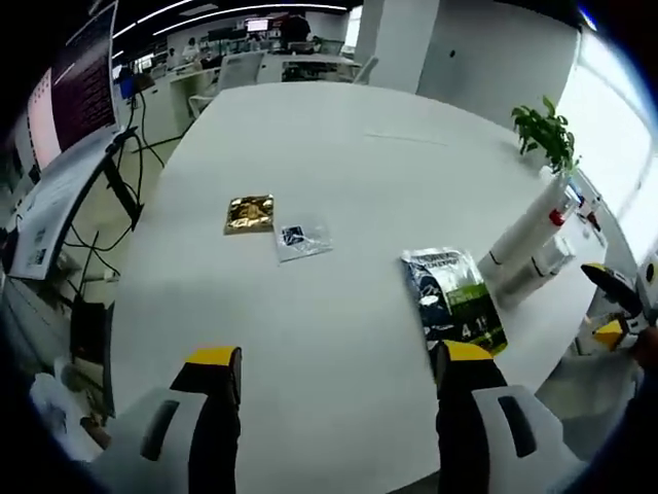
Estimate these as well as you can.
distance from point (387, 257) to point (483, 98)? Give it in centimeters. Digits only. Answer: 308.2
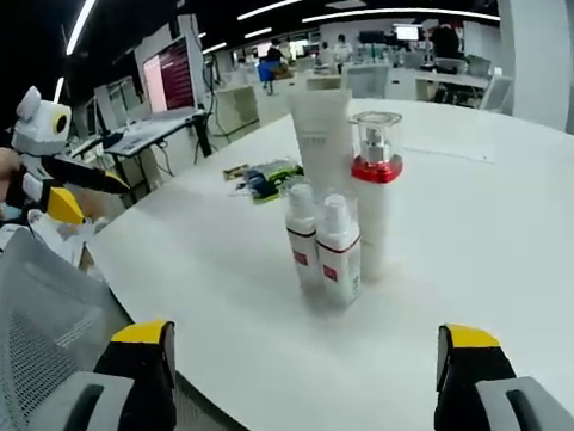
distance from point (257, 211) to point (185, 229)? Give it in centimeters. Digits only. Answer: 13.0
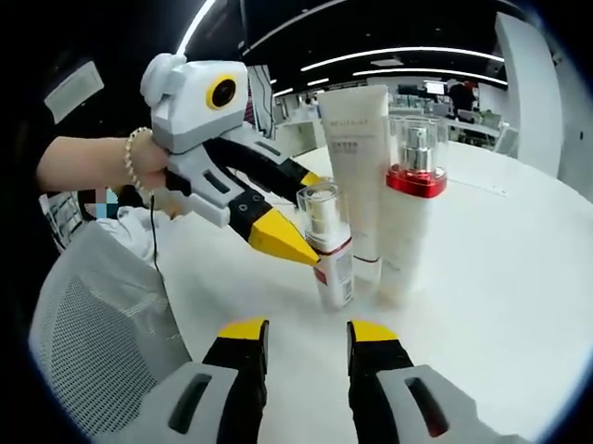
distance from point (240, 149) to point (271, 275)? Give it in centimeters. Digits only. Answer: 15.8
